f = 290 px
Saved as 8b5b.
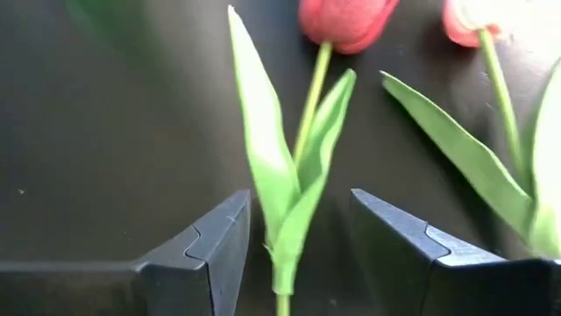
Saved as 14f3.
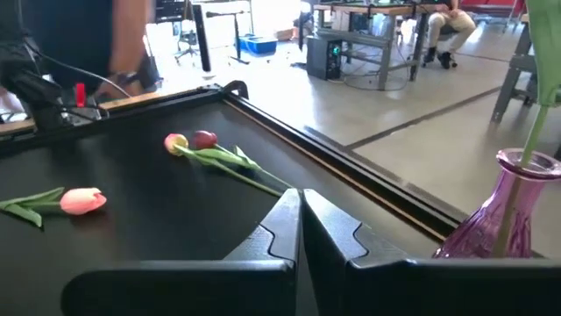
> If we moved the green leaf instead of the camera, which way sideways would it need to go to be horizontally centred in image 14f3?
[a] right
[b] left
[a] right
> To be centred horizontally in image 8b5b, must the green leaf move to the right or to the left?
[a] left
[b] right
[a] left
